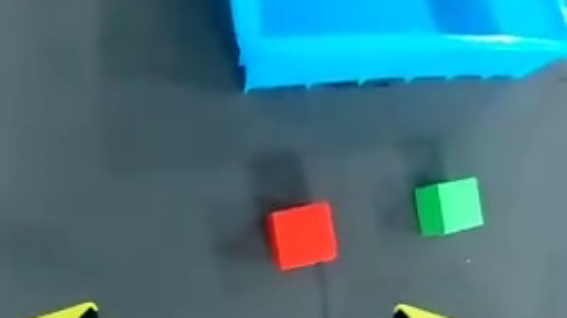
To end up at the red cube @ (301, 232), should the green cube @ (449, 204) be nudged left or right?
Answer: Left
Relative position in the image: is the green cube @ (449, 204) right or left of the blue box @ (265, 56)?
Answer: Right
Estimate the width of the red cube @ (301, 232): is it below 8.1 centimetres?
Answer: Yes
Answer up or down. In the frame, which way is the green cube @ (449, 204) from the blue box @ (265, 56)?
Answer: Down
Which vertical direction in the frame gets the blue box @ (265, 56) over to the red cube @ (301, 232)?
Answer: Down
